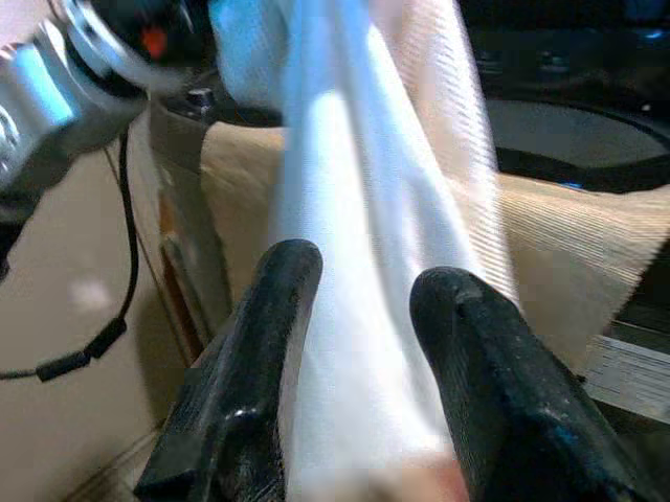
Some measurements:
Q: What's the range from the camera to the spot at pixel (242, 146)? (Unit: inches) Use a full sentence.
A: In camera coordinates, the spot at pixel (242, 146) has a depth of 14 in.
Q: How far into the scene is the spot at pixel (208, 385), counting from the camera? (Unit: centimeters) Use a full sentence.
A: The distance between the lens and the spot at pixel (208, 385) is 6 cm.
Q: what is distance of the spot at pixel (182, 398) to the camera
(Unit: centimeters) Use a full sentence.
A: Seen from the camera, the spot at pixel (182, 398) lies at a depth of 6 cm.
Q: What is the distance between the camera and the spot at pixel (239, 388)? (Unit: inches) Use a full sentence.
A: In this image, the depth of the spot at pixel (239, 388) is roughly 2 in.
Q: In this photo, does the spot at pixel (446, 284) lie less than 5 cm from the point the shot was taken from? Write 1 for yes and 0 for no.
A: 0
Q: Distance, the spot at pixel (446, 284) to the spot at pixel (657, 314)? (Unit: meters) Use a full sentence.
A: In the real scene, the spot at pixel (446, 284) and the spot at pixel (657, 314) are separated by 0.18 m, point to point.
